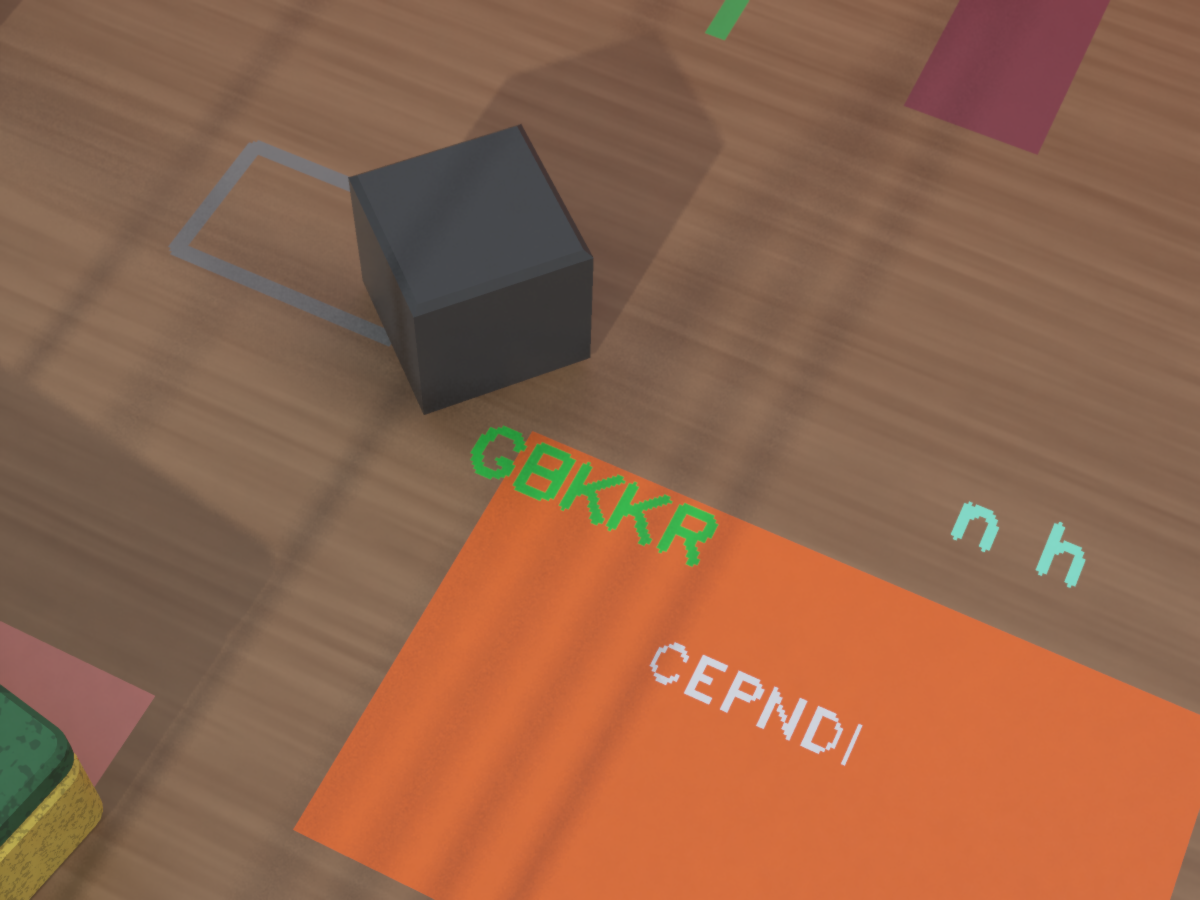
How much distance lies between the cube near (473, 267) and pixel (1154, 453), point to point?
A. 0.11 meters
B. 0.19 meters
A
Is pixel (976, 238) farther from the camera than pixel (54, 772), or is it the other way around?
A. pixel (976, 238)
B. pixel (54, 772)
A
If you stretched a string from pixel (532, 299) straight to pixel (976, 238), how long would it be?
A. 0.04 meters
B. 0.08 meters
B
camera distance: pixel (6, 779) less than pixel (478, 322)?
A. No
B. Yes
B
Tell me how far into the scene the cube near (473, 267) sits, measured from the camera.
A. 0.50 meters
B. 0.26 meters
B
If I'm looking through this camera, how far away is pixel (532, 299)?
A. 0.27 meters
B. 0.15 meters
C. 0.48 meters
A
